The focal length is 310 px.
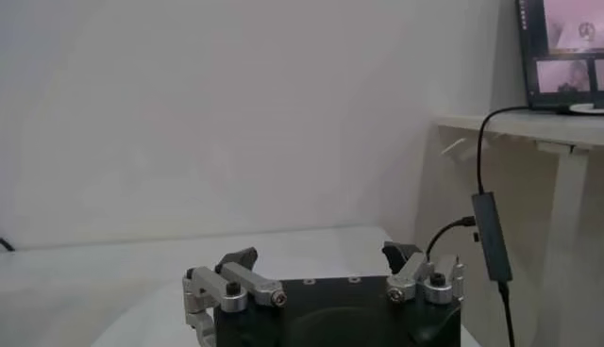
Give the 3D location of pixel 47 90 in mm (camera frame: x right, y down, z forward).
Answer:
(-455, -158, 543)

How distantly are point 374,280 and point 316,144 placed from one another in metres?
0.455

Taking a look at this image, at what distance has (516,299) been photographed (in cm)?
57.3

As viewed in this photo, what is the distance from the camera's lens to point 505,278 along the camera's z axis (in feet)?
1.340

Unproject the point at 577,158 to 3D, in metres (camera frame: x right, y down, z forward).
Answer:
(0.376, -0.028, 0.424)

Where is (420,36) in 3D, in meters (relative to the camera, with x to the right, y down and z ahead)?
(0.211, -0.262, 0.565)

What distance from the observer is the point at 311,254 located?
537 millimetres

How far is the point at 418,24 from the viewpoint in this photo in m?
0.559

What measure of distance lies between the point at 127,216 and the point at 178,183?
125 millimetres

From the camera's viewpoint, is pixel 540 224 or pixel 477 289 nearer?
pixel 540 224

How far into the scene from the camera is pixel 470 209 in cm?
62.7

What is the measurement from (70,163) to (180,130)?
0.717 feet

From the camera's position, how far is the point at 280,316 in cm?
14.0

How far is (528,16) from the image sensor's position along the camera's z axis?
52.1 cm

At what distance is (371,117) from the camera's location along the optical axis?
1.959ft

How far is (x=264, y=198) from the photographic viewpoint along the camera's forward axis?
625mm

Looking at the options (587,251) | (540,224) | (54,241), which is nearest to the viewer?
(587,251)

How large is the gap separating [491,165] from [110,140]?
27.70 inches

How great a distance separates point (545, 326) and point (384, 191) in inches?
13.80

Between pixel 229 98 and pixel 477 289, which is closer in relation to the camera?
pixel 229 98

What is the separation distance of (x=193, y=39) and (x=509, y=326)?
2.185 ft

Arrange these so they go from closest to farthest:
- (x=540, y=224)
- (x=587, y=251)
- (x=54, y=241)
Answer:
(x=587, y=251) → (x=540, y=224) → (x=54, y=241)
